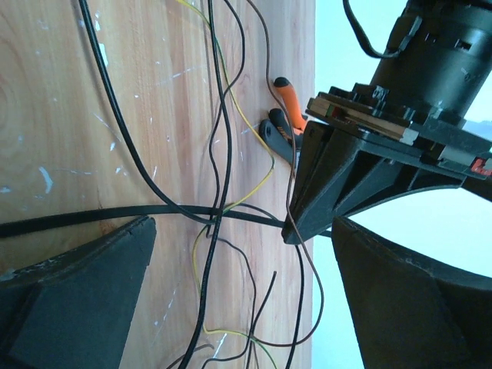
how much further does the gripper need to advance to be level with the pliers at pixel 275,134 16.9 centimetres
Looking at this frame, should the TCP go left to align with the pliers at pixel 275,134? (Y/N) N
